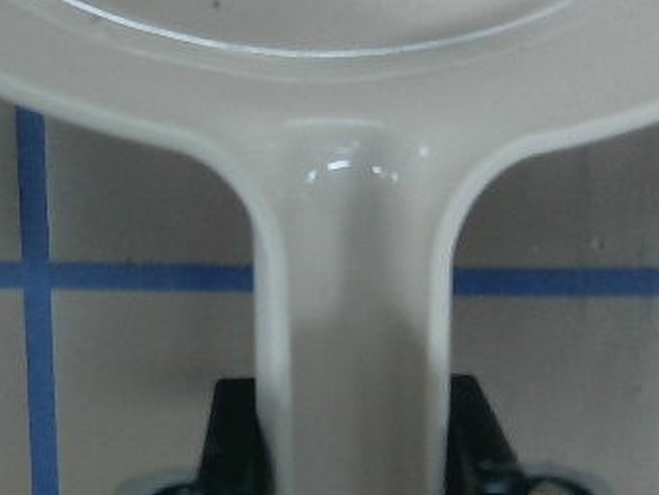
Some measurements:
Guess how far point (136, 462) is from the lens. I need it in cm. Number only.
31.1
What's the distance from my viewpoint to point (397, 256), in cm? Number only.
14.3
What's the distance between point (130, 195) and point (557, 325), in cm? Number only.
15.1
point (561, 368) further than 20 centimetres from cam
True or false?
True
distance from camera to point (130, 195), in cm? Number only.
30.6
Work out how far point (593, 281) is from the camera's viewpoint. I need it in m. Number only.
0.311
